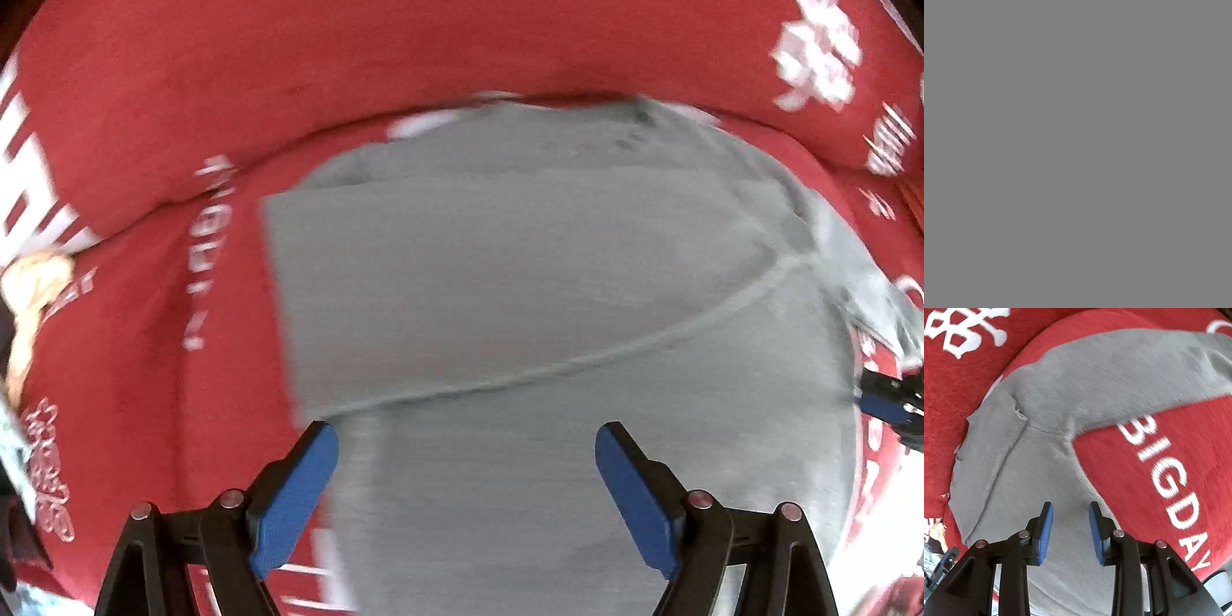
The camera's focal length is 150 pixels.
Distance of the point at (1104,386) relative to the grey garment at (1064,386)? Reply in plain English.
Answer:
Looks like 47 mm.
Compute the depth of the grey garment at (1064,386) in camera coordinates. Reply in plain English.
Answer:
Roughly 149 mm from the viewpoint.
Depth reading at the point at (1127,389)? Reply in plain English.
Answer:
It's roughly 121 mm from the lens.
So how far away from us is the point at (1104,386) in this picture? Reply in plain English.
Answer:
130 mm from the camera.
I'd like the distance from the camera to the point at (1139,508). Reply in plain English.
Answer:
About 104 mm from the camera.
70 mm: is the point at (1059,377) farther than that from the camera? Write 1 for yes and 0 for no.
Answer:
1
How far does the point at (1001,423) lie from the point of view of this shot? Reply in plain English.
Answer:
I'd estimate 188 mm.
